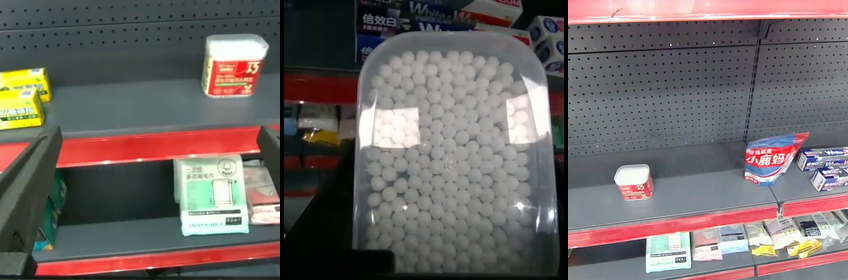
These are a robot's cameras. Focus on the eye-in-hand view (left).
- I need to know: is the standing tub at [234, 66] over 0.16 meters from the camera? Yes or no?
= yes
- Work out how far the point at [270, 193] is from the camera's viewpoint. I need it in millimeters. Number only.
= 704
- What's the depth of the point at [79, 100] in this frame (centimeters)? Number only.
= 42.0
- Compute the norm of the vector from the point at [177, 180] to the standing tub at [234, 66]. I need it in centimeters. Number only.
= 37.7
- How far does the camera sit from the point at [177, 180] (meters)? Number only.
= 0.680
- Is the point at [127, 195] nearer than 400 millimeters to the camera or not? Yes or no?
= no
